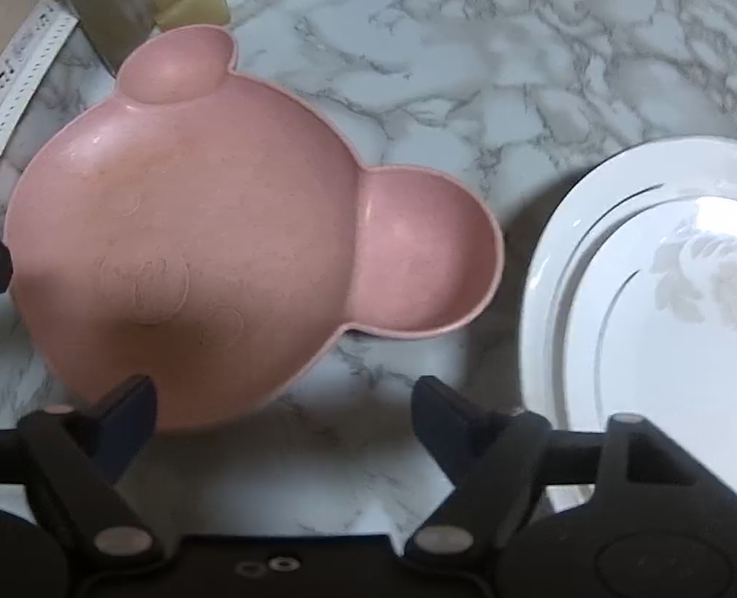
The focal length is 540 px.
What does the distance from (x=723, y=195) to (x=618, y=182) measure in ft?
0.188

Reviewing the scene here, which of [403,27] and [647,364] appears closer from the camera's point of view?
[647,364]

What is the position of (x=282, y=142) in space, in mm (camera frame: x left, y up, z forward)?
(39, 72, 242)

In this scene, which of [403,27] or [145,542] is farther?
[403,27]

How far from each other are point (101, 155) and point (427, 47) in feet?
0.636

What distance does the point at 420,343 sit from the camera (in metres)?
0.211

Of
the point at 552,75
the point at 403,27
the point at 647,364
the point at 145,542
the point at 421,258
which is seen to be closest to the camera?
the point at 145,542

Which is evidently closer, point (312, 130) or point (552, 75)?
point (312, 130)

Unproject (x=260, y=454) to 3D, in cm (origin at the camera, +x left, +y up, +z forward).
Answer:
(3.9, -5.9, 19.6)

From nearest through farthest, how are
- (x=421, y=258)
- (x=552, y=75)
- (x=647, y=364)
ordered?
(x=647, y=364)
(x=421, y=258)
(x=552, y=75)

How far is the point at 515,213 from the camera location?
0.768 ft

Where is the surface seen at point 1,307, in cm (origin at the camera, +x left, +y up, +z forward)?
(18.8, -0.8, 23.6)

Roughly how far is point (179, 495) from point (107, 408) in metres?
0.102

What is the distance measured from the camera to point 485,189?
242mm

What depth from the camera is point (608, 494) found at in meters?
0.069

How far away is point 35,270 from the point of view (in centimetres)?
21.6

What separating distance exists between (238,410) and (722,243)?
0.207 metres

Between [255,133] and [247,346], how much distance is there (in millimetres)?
106

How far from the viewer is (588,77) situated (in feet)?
0.884

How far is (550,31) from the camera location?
0.290 metres

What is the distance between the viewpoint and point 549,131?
25.4 centimetres

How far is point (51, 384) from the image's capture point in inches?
8.45

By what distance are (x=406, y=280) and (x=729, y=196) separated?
152 millimetres
